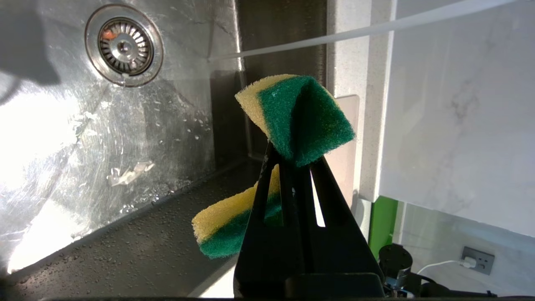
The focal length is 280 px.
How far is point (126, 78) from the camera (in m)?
0.425
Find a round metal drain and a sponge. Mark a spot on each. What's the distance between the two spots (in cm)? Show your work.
Round metal drain: pixel (123, 42), depth ≈ 41.7 cm
Sponge: pixel (299, 103), depth ≈ 11.0 cm
Offset across the image ≈ 27.9 cm
Depth offset = 41.7 - 11.0 = 30.7 cm
Distance = √(offset across the image² + depth offset²) = √(27.9² + 30.7²) = 41.5 cm
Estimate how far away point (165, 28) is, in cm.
46.1
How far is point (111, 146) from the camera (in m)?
0.424
